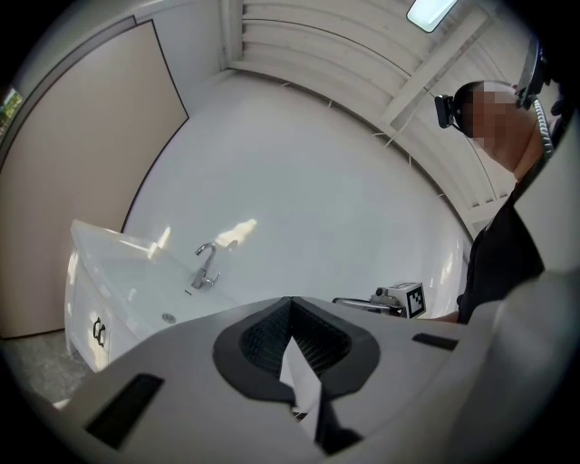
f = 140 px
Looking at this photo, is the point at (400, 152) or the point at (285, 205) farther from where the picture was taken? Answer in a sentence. That would be the point at (400, 152).
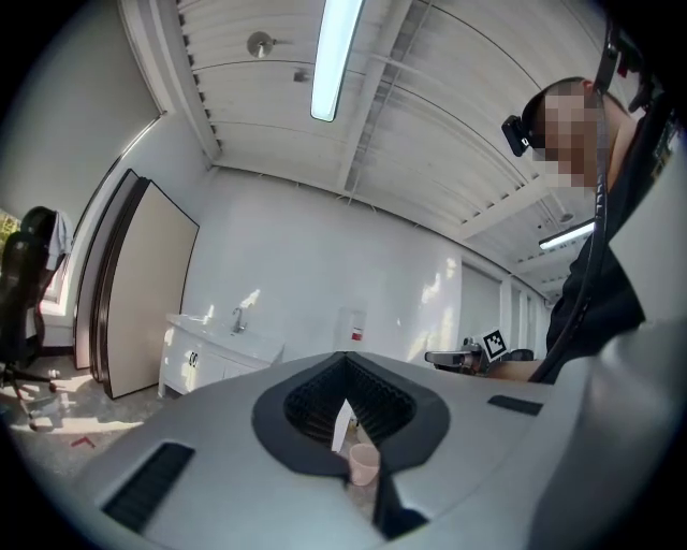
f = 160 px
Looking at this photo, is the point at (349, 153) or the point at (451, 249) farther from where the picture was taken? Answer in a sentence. That would be the point at (451, 249).
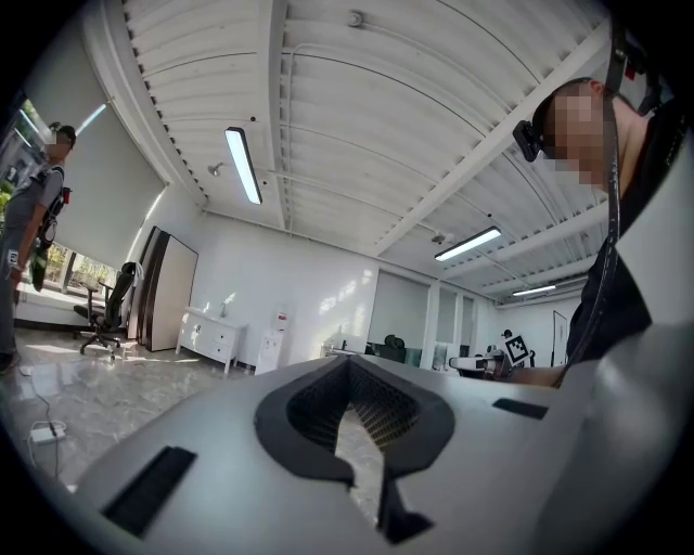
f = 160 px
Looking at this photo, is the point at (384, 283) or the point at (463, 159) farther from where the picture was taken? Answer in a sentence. That would be the point at (384, 283).
